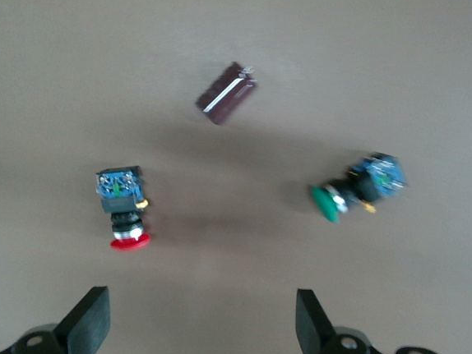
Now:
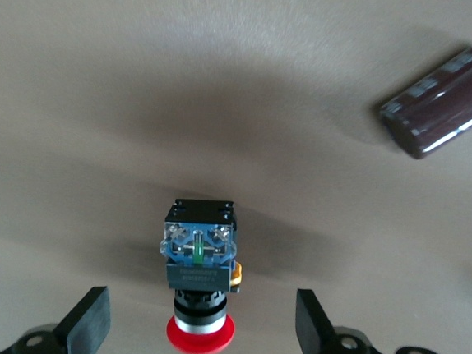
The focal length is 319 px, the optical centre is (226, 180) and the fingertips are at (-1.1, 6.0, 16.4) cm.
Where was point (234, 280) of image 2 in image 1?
[140, 204]
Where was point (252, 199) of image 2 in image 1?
[150, 164]
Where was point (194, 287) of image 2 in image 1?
[118, 210]
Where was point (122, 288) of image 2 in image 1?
[86, 229]
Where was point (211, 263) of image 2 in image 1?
[124, 195]
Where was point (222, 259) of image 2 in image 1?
[129, 192]
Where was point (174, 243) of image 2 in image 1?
[103, 186]
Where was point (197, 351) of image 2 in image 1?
[128, 247]
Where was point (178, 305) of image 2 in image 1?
[113, 223]
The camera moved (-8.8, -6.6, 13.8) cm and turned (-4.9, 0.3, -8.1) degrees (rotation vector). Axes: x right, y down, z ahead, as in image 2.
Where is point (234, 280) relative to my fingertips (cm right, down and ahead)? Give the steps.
In image 1: (140, 204)
Lens distortion: small
Corrected for the turn = (140, 204) rotated by (4.9, -0.3, 8.1) degrees = (138, 164)
Parallax in y = 164 - 280 = -116 px
Pixels from centre = 164 - 180 = -16 px
Depth = (focal length × move down - pixels from centre × move ahead) / parallax = (319 × (-6.6) - (-16) × 13.8) / (-116) = (-2105.4 - (-220.8)) / (-116) = -1884.6 / (-116) = 16.2 cm
Right of the camera = (x - centre x) × depth / focal length = (234 - 226) × 16.2 / 319 = 0.4 cm
Down from the camera = (y - centre y) × depth / focal length = (280 - 180) × 16.2 / 319 = 5.1 cm
Offset = (right, down, depth) - fingertips = (0.4, 5.1, 16.2) - (-1.1, 6.0, 16.4) = (1.5, -0.9, -0.2) cm
Between the fingers? yes
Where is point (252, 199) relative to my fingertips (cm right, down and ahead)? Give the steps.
In image 1: (150, 164)
Lens distortion: small
Corrected for the turn = (150, 164) rotated by (4.9, -0.3, 8.1) degrees = (152, 126)
Parallax in x = 152 - 252 = -100 px
Pixels from centre = 152 - 226 = -74 px
Depth = (focal length × move right - pixels from centre × move ahead) / parallax = (319 × (-8.8) - (-74) × 13.8) / (-100) = (-2807.2 - (-1021.2)) / (-100) = -1786 / (-100) = 17.9 cm
Right of the camera = (x - centre x) × depth / focal length = (252 - 226) × 17.9 / 319 = 1.5 cm
Down from the camera = (y - centre y) × depth / focal length = (199 - 180) × 17.9 / 319 = 1.1 cm
Offset = (right, down, depth) - fingertips = (1.5, 1.1, 17.9) - (-1.1, 6.0, 16.4) = (2.6, -4.9, 1.5) cm
Between the fingers? no
